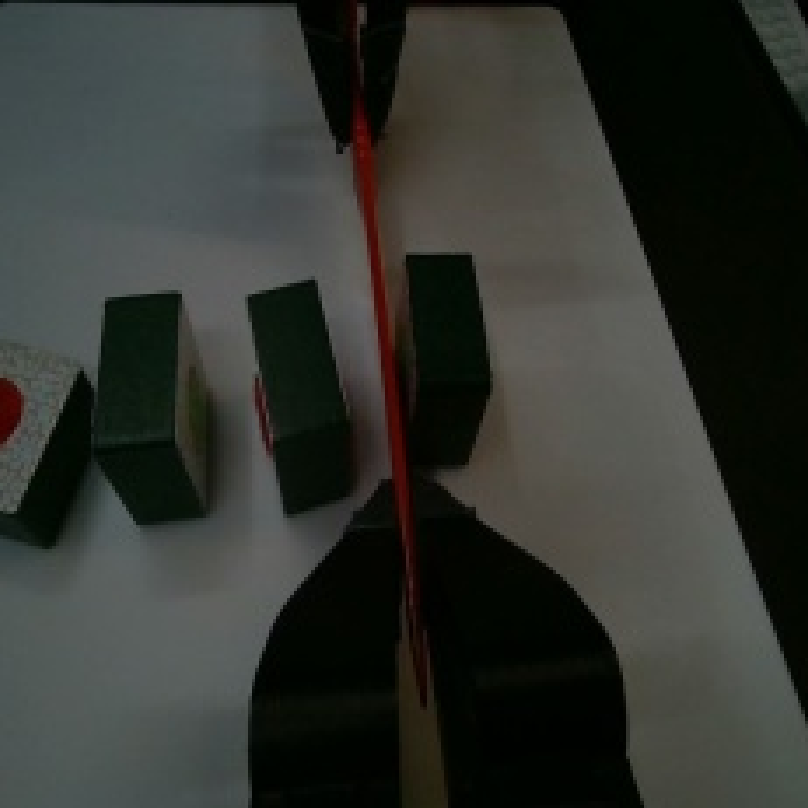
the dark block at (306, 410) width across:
0.7 inches
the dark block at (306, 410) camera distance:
5.1 inches
